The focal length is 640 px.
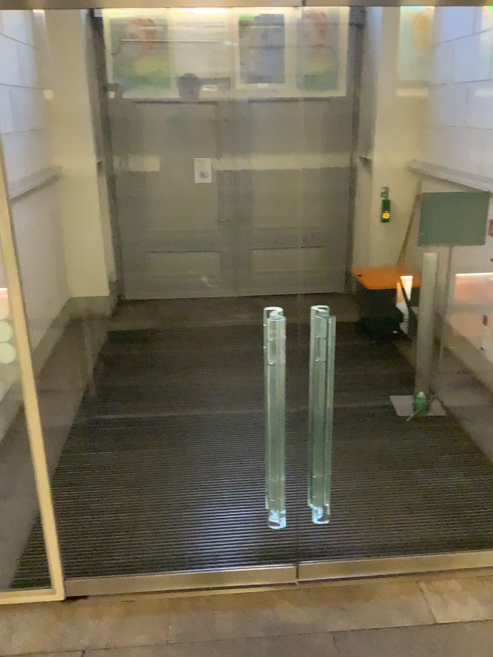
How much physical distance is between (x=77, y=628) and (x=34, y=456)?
2.97ft

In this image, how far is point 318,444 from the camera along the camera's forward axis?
485 centimetres

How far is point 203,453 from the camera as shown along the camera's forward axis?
4.82 m

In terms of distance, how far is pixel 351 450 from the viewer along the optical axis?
4.79m

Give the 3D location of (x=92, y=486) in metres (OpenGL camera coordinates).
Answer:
(-1.06, -1.09, -4.39)

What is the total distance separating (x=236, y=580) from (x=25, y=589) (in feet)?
3.72

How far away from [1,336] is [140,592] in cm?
233

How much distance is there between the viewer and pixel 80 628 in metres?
3.18

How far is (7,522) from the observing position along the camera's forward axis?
398 cm

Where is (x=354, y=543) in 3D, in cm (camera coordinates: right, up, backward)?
(64, -127, -375)

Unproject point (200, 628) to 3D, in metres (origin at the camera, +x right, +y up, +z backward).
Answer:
(-0.23, -1.49, -3.17)

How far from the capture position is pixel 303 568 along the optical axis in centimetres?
351

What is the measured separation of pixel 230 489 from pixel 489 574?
170 cm

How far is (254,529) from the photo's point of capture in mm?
3929

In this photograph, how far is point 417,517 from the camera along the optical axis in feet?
13.1

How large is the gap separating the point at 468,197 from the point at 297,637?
11.0 ft

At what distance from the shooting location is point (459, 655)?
2.97 meters

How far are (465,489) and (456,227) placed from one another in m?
1.96
